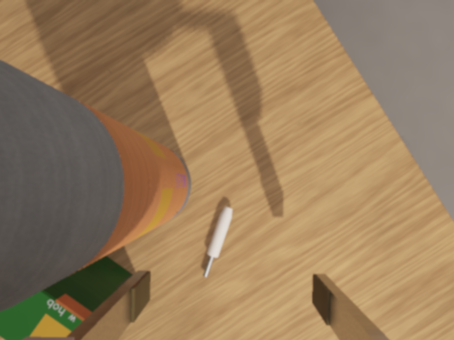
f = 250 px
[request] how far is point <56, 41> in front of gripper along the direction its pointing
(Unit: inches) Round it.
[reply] ~2in
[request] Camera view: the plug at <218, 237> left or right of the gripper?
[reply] Left
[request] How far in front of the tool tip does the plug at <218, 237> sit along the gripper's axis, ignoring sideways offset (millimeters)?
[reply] ~36mm
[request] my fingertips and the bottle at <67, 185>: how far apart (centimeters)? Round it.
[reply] ~13cm
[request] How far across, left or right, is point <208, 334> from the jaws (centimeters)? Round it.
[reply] Left by 2cm
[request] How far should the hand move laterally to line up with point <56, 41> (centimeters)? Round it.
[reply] Left by 14cm
